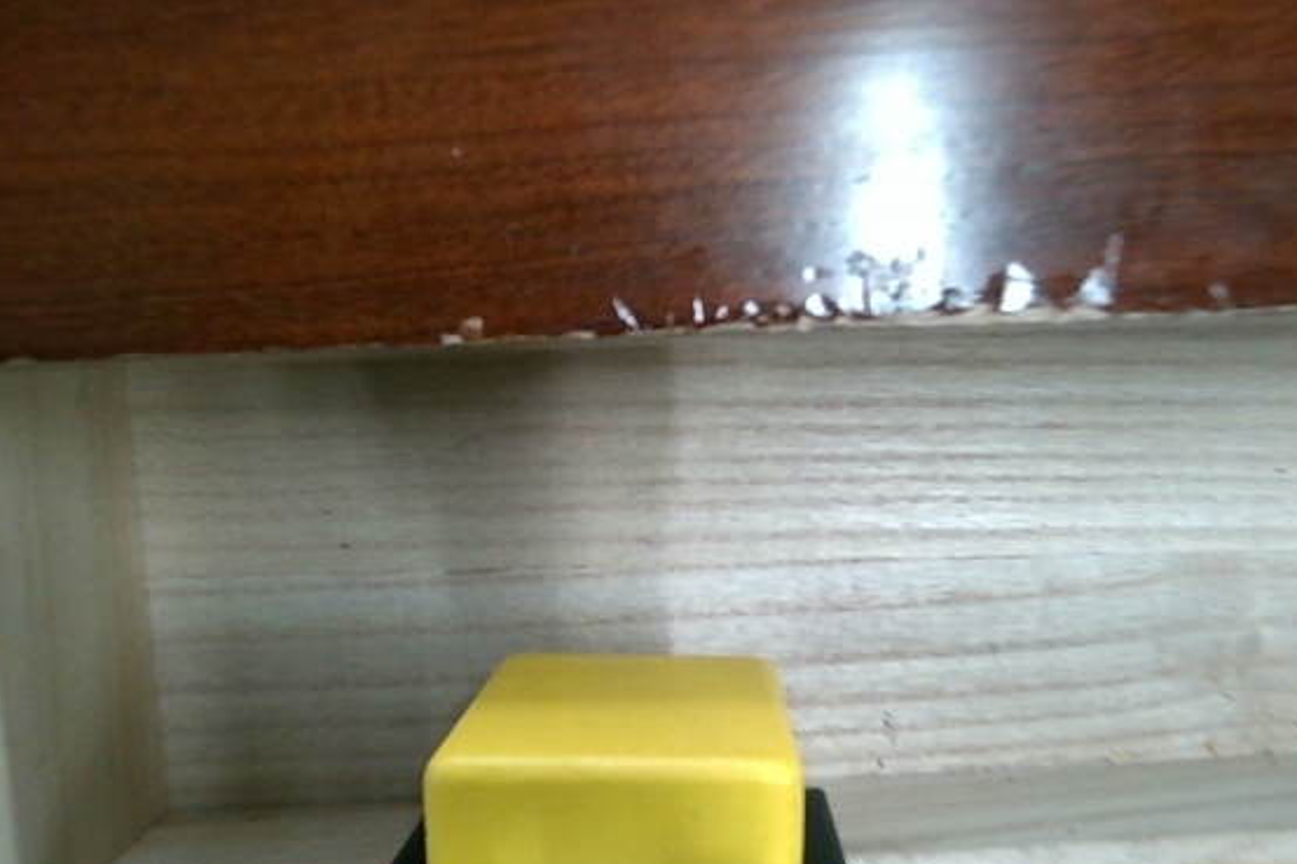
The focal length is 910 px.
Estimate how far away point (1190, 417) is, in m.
0.22
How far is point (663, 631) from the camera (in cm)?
21.2
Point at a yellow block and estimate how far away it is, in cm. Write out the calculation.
Pixel: (612, 797)
Endpoints: (429, 860), (799, 860)
Apparent size = 799 - 429 = 370 px
Physical size ≈ 5.0 cm
Distance = focal length * physical size / apparent size = 910 * 5.0 / 370 = 12.3 cm
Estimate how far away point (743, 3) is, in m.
0.12
